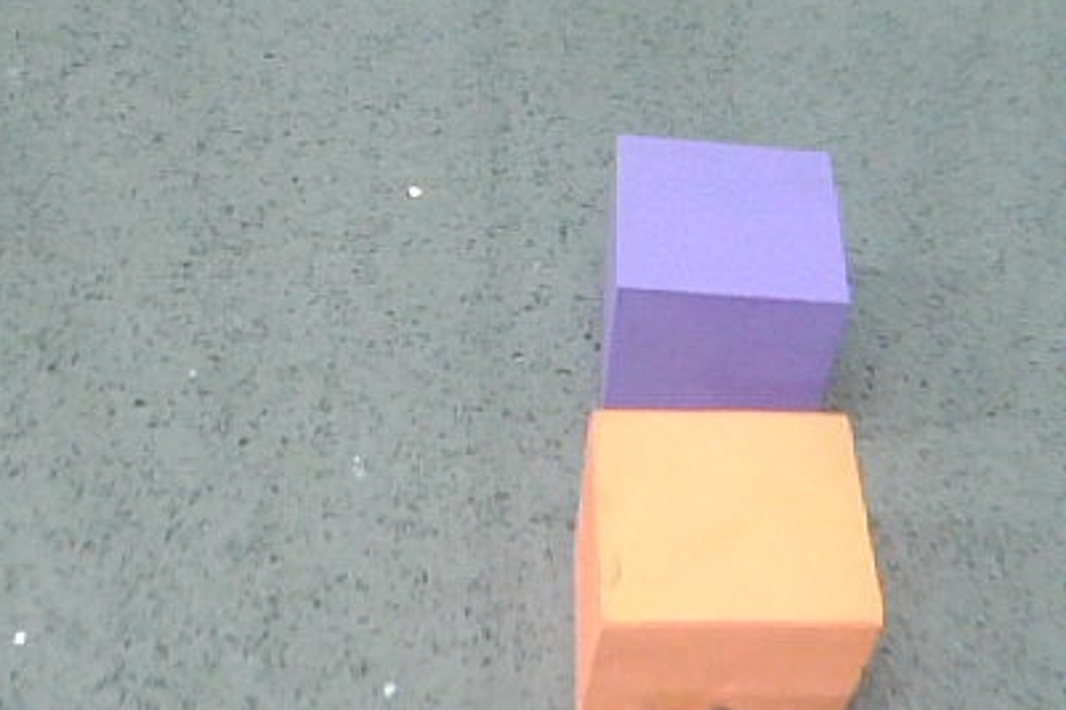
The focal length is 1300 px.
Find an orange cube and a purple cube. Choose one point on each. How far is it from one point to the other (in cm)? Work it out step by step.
Orange cube: at (727, 570), depth ≈ 28.2 cm
Purple cube: at (727, 269), depth ≈ 33.8 cm
Difference in the image plane ≈ 7.6 cm
Depth difference = 33.8 - 28.2 = 5.6 cm
Distance = √(difference in the image plane² + depth difference²) = √(7.6² + 5.6²) = 9.4 cm
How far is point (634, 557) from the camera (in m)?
0.281
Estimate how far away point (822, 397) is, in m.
0.368
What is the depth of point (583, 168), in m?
0.448
